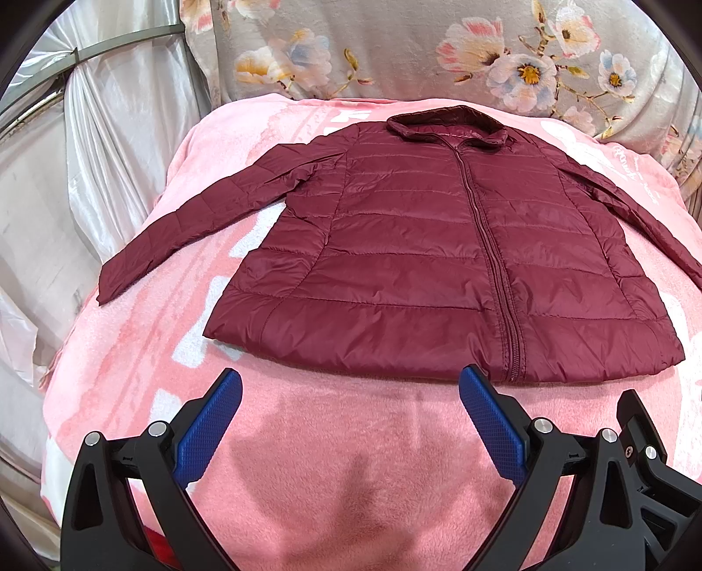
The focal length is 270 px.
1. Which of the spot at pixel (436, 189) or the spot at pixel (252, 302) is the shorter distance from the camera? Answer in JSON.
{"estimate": "spot at pixel (252, 302)"}
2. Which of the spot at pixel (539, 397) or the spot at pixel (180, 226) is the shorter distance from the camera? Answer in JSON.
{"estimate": "spot at pixel (539, 397)"}
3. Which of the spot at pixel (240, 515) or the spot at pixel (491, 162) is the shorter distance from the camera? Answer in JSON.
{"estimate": "spot at pixel (240, 515)"}
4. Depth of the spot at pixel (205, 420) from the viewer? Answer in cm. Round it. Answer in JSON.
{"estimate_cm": 8}
